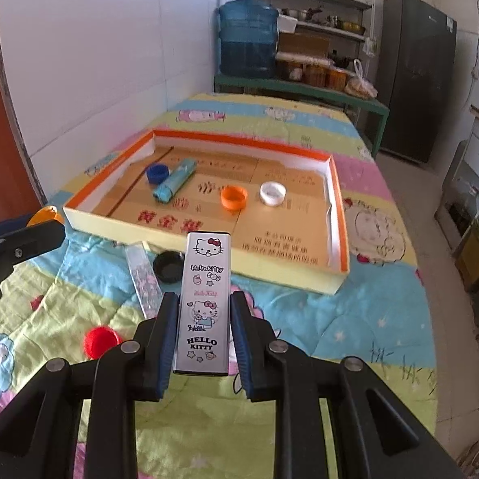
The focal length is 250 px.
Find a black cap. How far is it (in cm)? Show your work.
Pixel: (168, 266)
Edge pixels: (168, 250), (168, 284)
Span in the image = 284 - 250 = 34 px
Actual span ≈ 3.2 cm
Distance = focal length · actual span / span in the image = 250 · 3.2 / 34 = 23.5 cm
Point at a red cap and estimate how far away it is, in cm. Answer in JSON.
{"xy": [101, 341], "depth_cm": 17.7}
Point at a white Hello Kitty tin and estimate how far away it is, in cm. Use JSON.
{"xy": [206, 304], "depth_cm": 11.9}
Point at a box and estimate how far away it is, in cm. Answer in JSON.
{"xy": [289, 276], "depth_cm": 20.7}
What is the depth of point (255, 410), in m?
0.142
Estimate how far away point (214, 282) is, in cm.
12.6
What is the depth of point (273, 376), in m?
0.069
